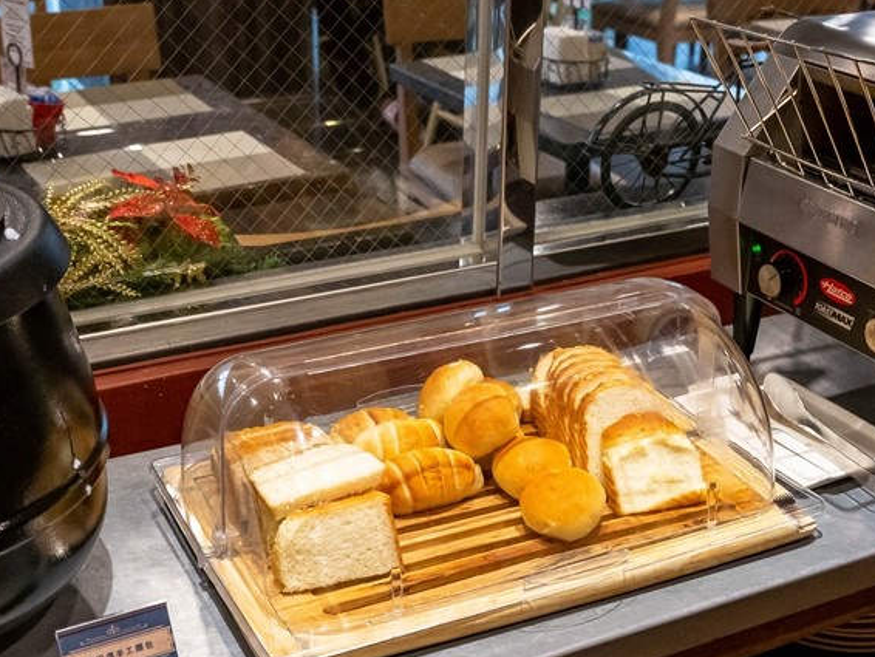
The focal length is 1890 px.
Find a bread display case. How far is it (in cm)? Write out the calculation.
Location: (475, 470)
Endpoints: (175, 521), (764, 418)
Apparent size = √((764 - 175)² + (521 - 418)²) = 598 px
Physical size ≈ 50.4 cm
Depth = focal length × physical size / apparent size = 1890 × 50.4 / 598 = 159.3 cm
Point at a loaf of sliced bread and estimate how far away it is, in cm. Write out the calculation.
Location: (611, 407)
Endpoints: (543, 356), (691, 501)
Apparent size = √((691 - 543)² + (501 - 356)²) = 207 px
Physical size ≈ 18.0 cm
Depth = focal length × physical size / apparent size = 1890 × 18.0 / 207 = 164.3 cm
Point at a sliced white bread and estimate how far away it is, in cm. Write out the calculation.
Location: (336, 544)
Endpoints: (272, 565), (393, 524)
Apparent size = √((393 - 272)² + (565 - 524)²) = 128 px
Physical size ≈ 10.1 cm
Depth = focal length × physical size / apparent size = 1890 × 10.1 / 128 = 149.1 cm
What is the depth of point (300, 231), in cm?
183.3
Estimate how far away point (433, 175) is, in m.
1.872
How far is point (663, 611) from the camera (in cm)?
149.5
